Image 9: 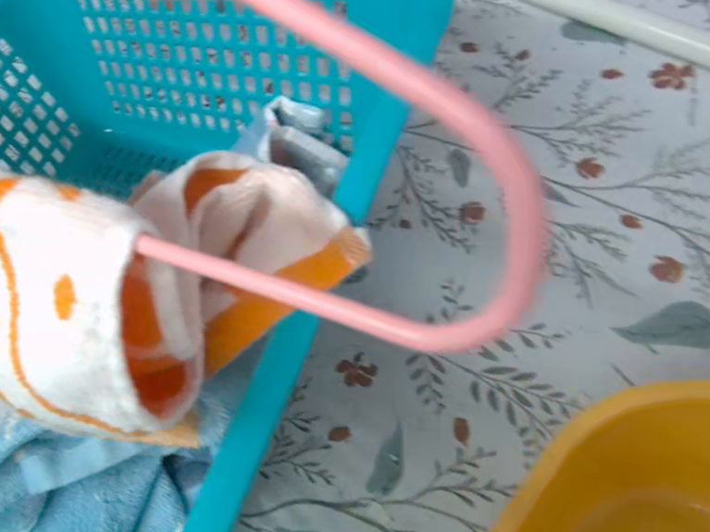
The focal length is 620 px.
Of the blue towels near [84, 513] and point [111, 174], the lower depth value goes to the blue towels near [84, 513].
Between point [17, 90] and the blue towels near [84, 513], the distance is 24.3 centimeters.
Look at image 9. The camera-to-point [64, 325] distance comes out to 14.5 centimeters.
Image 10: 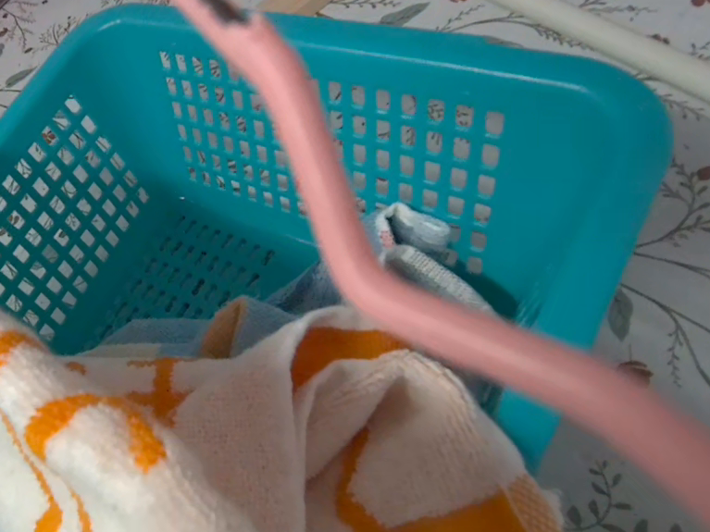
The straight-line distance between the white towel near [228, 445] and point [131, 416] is 5.6 centimeters.
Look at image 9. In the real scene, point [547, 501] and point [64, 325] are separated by 15.9 centimeters, point to point.
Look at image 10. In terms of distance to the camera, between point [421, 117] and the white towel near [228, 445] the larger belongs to point [421, 117].
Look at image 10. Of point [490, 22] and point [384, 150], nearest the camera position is point [384, 150].
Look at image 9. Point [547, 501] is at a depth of 22.2 centimeters.
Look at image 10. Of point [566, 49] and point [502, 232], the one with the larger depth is point [566, 49].
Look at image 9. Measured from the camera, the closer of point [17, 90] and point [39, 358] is point [39, 358].
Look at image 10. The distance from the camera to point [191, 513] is 9.2 centimeters.
